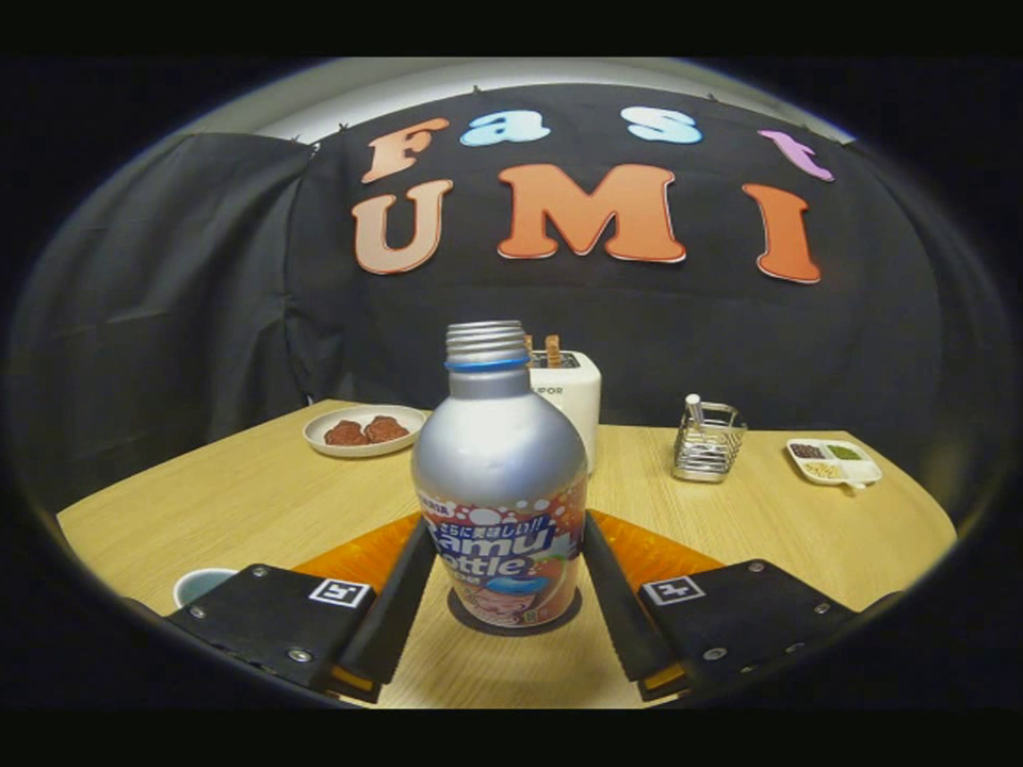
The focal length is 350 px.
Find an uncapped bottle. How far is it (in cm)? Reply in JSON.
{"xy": [501, 478], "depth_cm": 10.3}
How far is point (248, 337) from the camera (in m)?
0.73
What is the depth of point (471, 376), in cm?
11.1
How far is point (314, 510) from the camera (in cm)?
36.0
